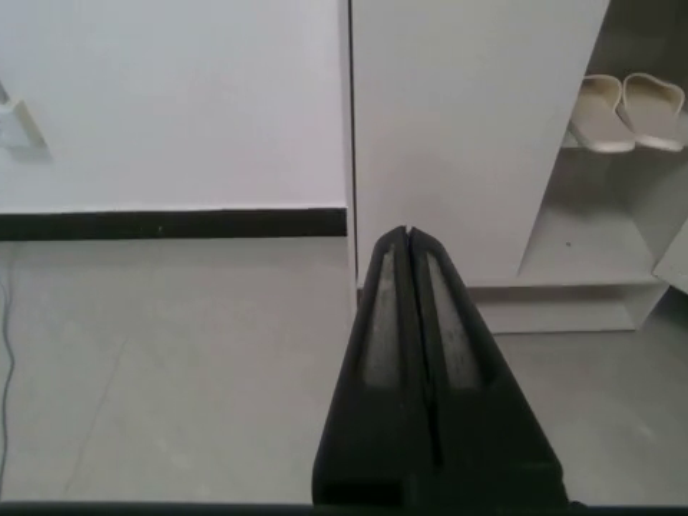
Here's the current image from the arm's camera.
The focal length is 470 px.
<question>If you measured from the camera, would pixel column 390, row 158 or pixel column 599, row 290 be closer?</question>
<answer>Pixel column 390, row 158</answer>
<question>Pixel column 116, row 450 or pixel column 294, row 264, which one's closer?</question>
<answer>Pixel column 116, row 450</answer>
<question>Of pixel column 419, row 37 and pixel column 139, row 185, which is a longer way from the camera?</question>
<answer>Pixel column 139, row 185</answer>
